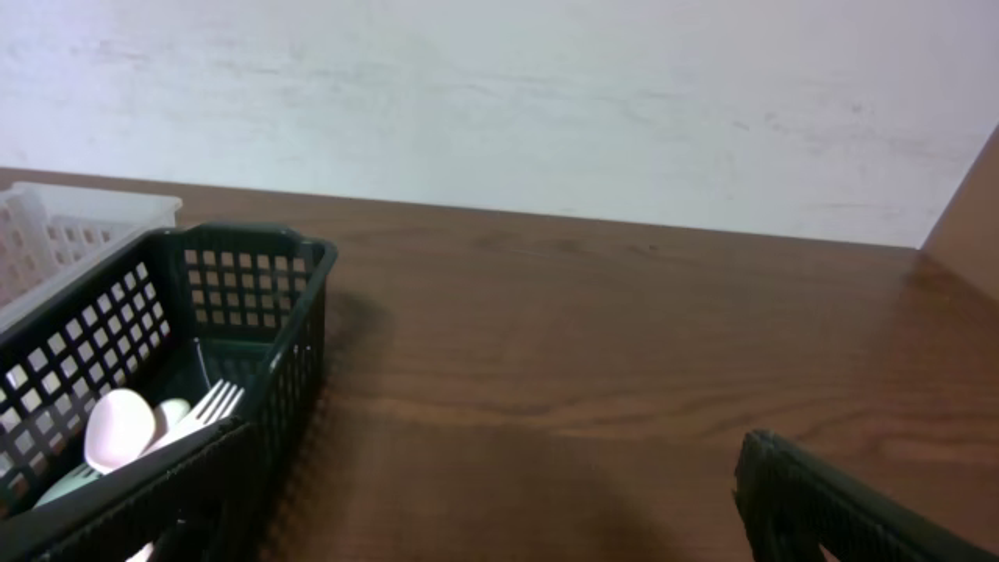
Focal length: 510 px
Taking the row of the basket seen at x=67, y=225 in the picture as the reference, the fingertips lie below it.
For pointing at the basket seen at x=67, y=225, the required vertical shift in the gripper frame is down.
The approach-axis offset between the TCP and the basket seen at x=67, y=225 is 26.8 centimetres.
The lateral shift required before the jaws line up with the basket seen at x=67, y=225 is 30.7 centimetres left.
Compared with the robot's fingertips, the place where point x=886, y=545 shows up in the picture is lower.
